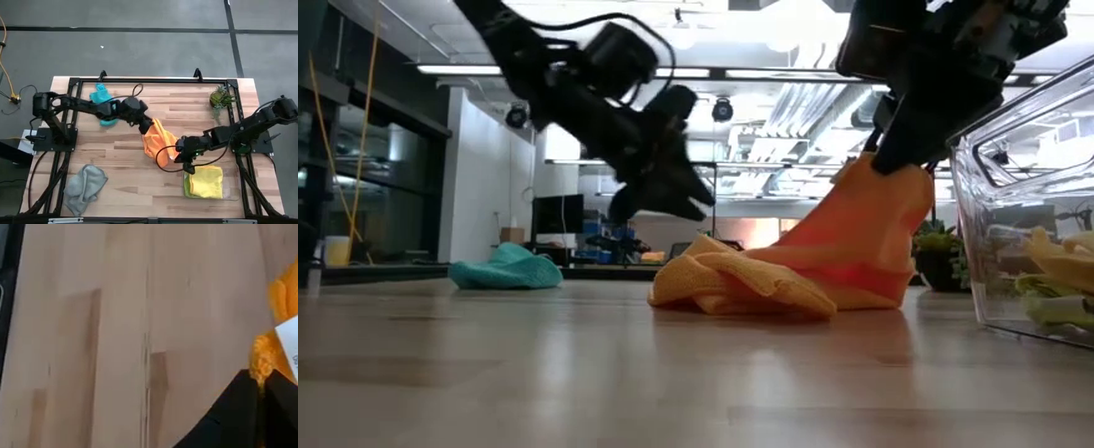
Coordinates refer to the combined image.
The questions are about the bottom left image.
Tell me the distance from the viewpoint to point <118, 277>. It's 11.0 inches away.
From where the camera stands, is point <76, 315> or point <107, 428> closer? Point <107, 428>, I think.
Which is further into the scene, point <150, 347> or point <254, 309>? I'd go with point <150, 347>.
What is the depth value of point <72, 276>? Approximately 12.1 inches.
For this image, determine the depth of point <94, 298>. About 11.3 inches from the camera.
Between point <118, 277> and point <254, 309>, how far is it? Roughly 4.4 inches in a straight line.
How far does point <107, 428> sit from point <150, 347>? Just about 2.3 inches.
